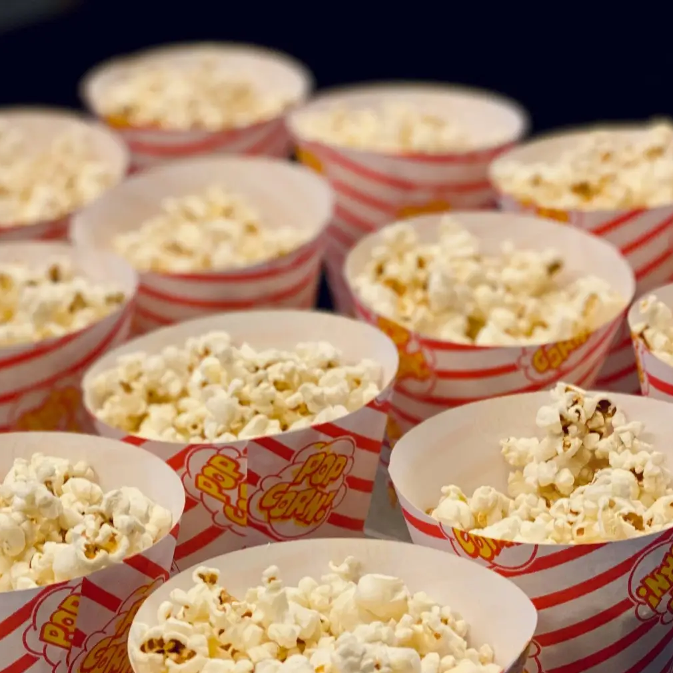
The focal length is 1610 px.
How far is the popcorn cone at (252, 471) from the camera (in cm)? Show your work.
Opposite edges: (84, 379), (395, 379)
Real size ≈ 10.1 cm
Size in the image = 395 − 84 = 311 px
Depth = focal length × real size / size in the image = 1610 × 10.1 / 311 = 52.3 cm
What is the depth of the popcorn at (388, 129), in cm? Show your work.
Opposite edges: (298, 129), (463, 129)
Real size ≈ 8.2 cm
Size in the image = 463 − 298 = 165 px
Depth = focal length × real size / size in the image = 1610 × 8.2 / 165 = 80.0 cm
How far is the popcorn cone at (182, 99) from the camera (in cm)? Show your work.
Opposite edges: (84, 102), (312, 81)
Real size ≈ 12.4 cm
Size in the image = √((312 − 84)² + (102 − 81)²) = 229 px
Depth = focal length × real size / size in the image = 1610 × 12.4 / 229 = 87.2 cm
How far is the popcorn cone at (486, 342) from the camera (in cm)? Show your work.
Opposite edges: (367, 322), (620, 254)
Real size ≈ 9.3 cm
Size in the image = √((620 − 367)² + (322 − 254)²) = 262 px
Depth = focal length × real size / size in the image = 1610 × 9.3 / 262 = 57.1 cm
